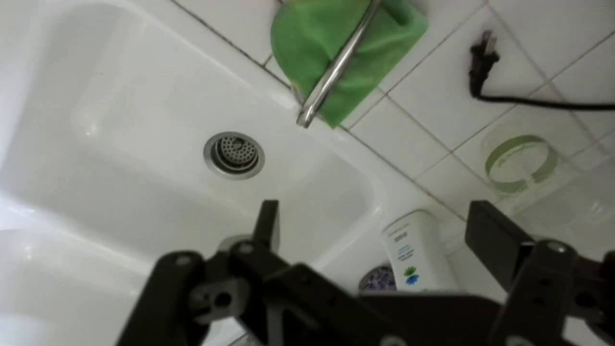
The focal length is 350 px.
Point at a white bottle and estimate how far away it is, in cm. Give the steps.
Pixel: (411, 239)
Edges: (391, 264), (443, 247)
Size in pixels = √((443 − 391)² + (264 − 247)²) = 55 px
Actual size ≈ 6.6 cm
Distance from the camera = focal length × actual size / size in pixels = 350 × 6.6 / 55 = 42.0 cm
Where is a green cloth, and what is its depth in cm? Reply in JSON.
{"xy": [314, 23], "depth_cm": 29.8}
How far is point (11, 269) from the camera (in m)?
0.609
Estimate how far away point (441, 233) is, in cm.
48.4
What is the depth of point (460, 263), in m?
0.497
